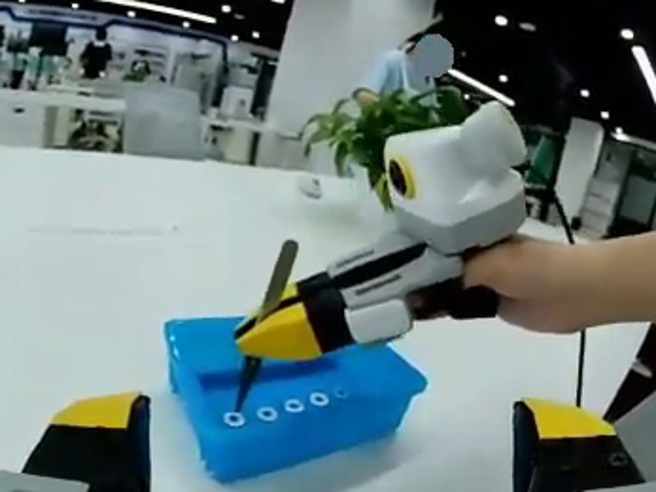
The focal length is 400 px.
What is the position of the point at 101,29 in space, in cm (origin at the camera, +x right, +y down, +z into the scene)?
(-307.1, -280.0, 410.8)

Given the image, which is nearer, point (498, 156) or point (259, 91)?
point (498, 156)

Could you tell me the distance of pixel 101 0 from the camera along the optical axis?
13.003ft

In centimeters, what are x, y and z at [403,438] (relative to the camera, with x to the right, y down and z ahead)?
(5.9, 15.5, 29.0)

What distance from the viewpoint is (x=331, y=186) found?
1.236 meters

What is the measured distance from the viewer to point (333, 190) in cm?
118.9

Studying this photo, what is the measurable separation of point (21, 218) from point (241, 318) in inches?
16.63

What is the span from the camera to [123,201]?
65.3 centimetres

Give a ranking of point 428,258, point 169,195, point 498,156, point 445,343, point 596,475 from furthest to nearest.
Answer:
point 169,195
point 445,343
point 428,258
point 498,156
point 596,475

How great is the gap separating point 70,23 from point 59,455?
5915 mm

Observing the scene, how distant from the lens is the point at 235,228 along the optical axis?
676mm

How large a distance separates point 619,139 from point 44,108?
6416mm

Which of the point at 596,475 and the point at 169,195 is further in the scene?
the point at 169,195

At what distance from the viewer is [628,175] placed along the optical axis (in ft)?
14.154

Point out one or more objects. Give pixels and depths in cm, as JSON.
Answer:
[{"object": "container", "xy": [362, 413], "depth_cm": 25.2}]

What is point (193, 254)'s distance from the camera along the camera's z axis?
1.739ft

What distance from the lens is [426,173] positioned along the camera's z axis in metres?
0.204

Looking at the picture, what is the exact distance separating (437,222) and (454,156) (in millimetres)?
36
